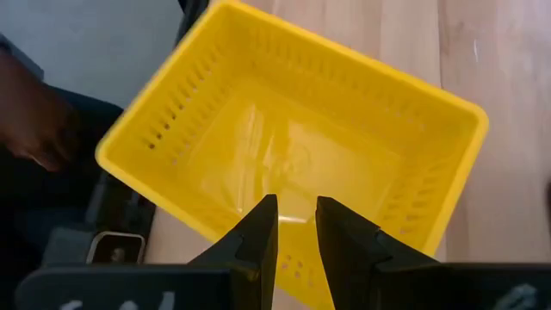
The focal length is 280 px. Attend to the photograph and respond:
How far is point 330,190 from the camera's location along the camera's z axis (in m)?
0.18

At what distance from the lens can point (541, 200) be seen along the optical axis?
0.18m

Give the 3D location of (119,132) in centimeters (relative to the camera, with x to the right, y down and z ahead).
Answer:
(-7.5, -1.2, 13.5)

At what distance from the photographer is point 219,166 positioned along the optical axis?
0.19 m

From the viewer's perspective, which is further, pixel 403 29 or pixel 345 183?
pixel 403 29

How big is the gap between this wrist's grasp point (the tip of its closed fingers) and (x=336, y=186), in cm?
8.3

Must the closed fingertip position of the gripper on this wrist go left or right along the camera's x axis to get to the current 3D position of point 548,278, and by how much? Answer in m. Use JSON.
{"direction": "right", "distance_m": 0.023}

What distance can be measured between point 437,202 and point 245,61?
0.14 metres

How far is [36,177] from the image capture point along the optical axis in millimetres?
198

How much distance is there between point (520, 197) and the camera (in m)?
0.18

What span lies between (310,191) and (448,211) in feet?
0.28

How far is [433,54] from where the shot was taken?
22.2cm

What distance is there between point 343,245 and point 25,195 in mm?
226

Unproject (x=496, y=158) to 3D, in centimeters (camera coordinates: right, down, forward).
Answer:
(15.6, 0.2, 19.3)

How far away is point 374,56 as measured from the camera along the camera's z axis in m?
0.23

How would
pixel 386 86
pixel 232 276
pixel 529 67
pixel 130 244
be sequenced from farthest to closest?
1. pixel 529 67
2. pixel 130 244
3. pixel 386 86
4. pixel 232 276

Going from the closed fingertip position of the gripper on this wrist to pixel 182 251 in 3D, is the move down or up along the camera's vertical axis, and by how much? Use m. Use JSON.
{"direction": "down", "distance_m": 0.046}

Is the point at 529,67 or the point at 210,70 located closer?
the point at 210,70

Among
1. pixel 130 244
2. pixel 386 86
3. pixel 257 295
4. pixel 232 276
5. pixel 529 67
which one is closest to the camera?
pixel 232 276

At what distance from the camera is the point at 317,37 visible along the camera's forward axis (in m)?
0.14

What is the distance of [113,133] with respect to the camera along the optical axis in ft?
0.44

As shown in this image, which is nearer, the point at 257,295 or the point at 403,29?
the point at 257,295

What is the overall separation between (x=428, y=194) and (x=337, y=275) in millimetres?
77

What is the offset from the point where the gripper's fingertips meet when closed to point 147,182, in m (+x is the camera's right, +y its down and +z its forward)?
(-0.071, -0.006, 0.026)

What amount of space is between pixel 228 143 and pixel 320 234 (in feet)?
0.39

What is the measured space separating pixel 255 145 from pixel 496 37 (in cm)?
21.2

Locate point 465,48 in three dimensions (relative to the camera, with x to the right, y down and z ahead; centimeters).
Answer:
(15.4, -8.6, 22.1)
